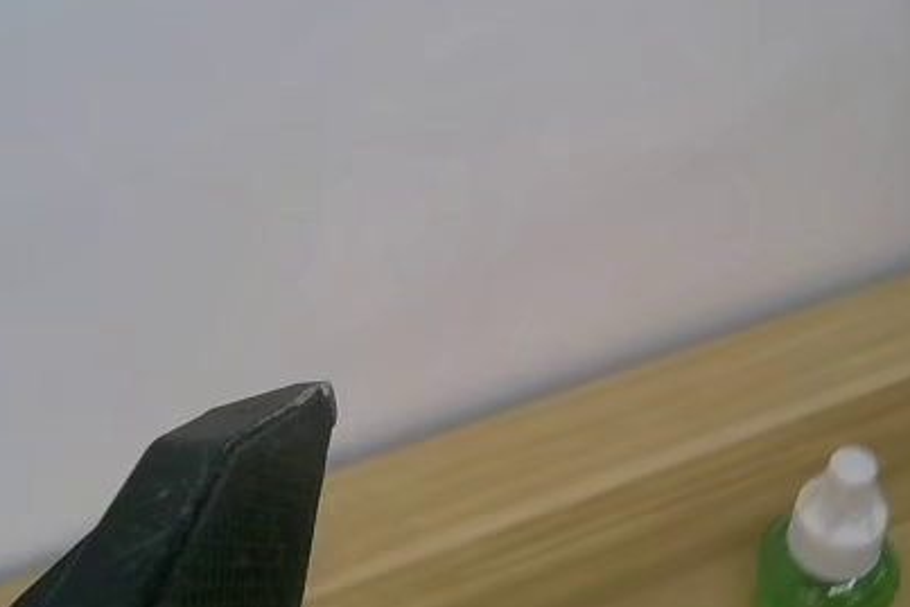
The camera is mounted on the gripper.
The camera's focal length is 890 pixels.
How broad is the white cap at <836, 526>? No need to be exact.
About 3 centimetres
Need depth of the bottle at <827, 583> from the camera. No need to be exact.
About 28 centimetres
